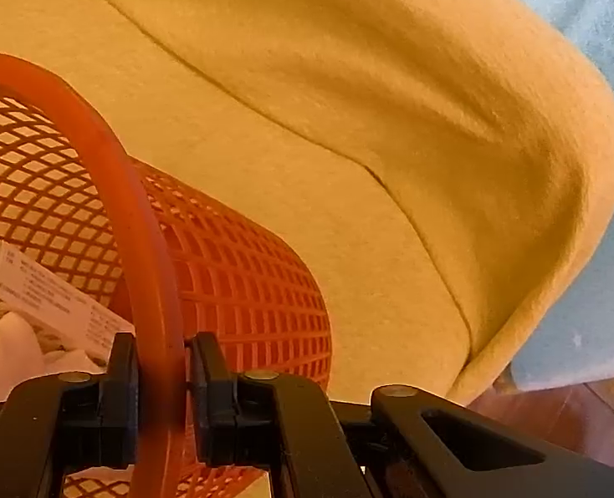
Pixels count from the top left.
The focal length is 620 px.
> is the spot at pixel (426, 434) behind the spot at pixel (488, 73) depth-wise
no
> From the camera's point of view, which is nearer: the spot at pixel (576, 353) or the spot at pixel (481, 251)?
the spot at pixel (481, 251)
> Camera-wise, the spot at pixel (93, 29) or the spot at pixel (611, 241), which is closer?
the spot at pixel (93, 29)
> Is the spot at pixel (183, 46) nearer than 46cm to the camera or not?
yes
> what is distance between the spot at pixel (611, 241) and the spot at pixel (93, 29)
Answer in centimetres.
42cm
